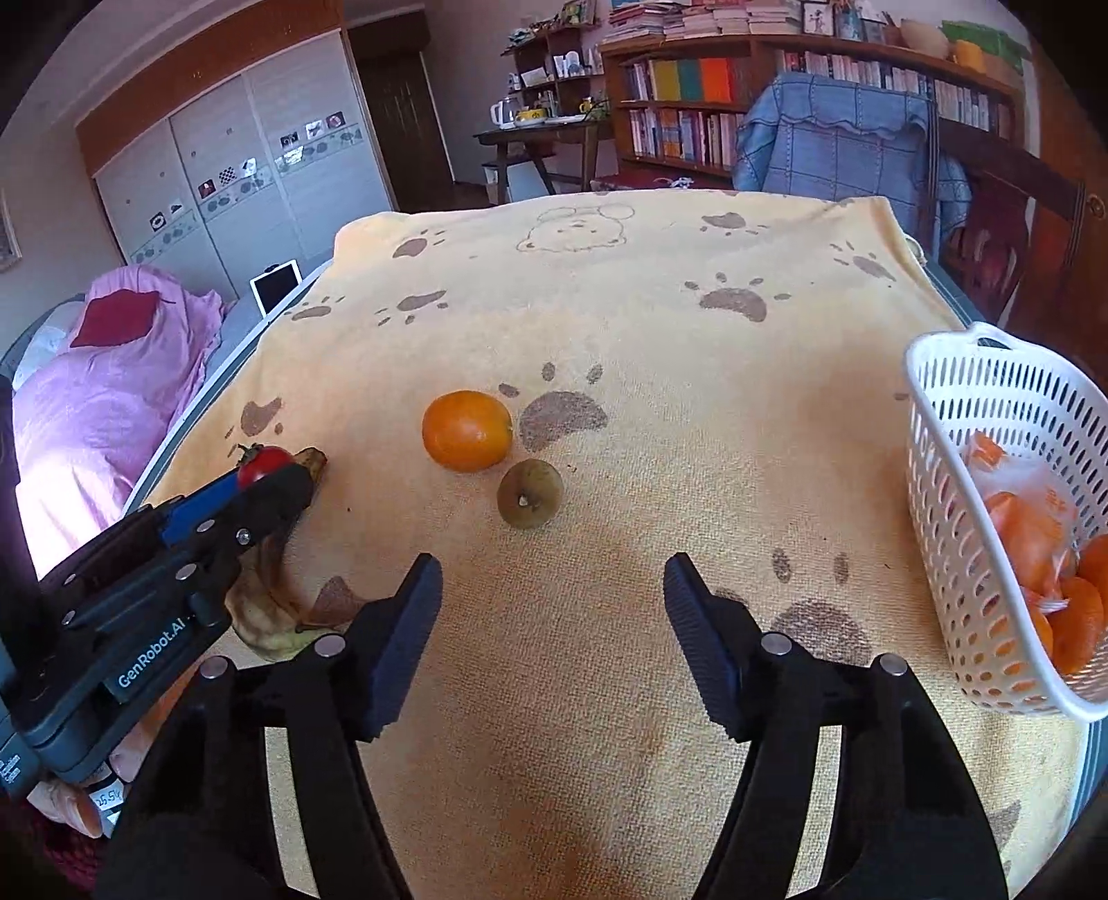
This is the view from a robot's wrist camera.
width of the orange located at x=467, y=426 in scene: 0.041 meters
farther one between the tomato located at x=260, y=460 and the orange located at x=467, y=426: the orange
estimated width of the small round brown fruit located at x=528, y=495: 0.025 meters
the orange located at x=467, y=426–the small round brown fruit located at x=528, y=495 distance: 0.044 meters
